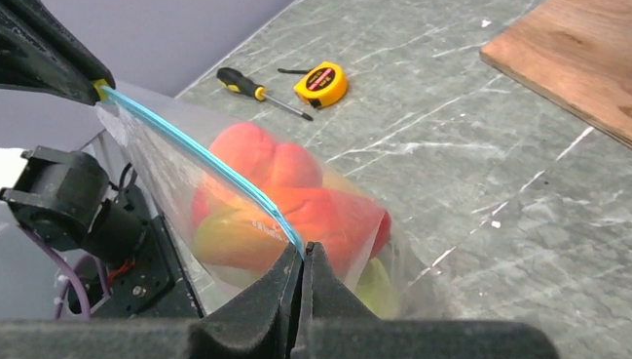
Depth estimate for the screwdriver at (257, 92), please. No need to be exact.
57 cm
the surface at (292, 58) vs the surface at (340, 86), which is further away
the surface at (292, 58)
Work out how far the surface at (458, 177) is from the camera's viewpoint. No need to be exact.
38 cm
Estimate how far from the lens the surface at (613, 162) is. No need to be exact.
33 cm
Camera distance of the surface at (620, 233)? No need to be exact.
30 cm
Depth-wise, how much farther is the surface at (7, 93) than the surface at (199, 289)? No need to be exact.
20 cm
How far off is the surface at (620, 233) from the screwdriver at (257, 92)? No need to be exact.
43 cm
